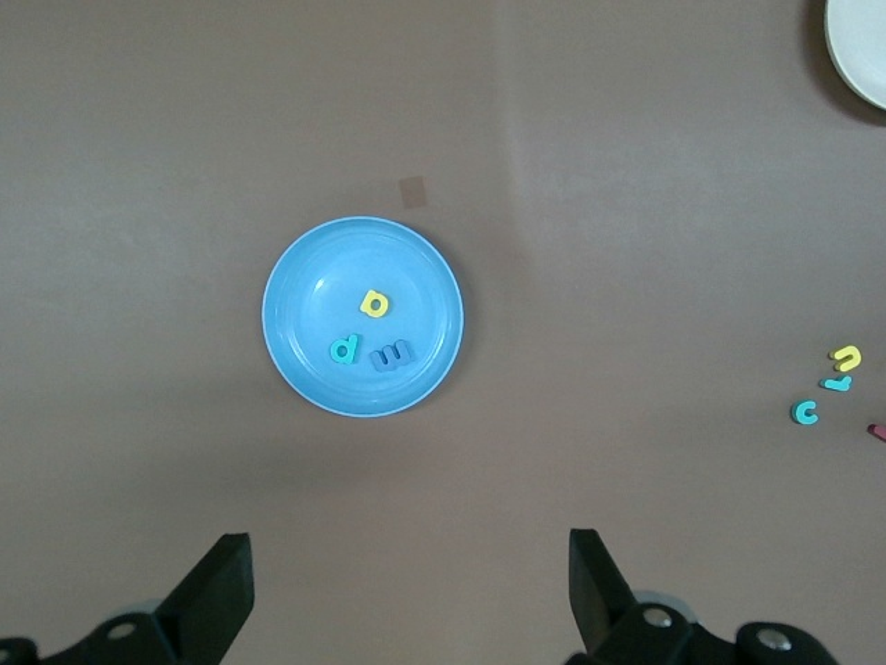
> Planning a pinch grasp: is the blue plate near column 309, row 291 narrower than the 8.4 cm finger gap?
nope
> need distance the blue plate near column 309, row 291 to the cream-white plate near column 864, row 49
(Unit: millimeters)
583 mm
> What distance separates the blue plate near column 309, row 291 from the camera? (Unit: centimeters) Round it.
54 cm
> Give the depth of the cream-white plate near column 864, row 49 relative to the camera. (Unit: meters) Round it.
0.51 m
